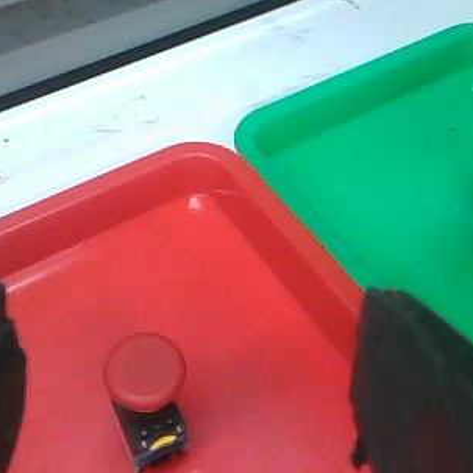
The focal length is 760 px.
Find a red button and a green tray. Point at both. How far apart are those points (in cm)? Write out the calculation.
Red button: pixel (145, 366), depth ≈ 35.3 cm
Green tray: pixel (386, 155), depth ≈ 55.6 cm
Offset across the image ≈ 18.9 cm
Depth offset = 55.6 - 35.3 = 20.3 cm
Distance = √(offset across the image² + depth offset²) = √(18.9² + 20.3²) = 27.7 cm
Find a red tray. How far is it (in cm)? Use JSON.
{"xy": [177, 245], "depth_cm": 49.7}
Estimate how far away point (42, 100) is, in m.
0.600
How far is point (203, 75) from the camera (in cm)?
62.2
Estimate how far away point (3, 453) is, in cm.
10.4
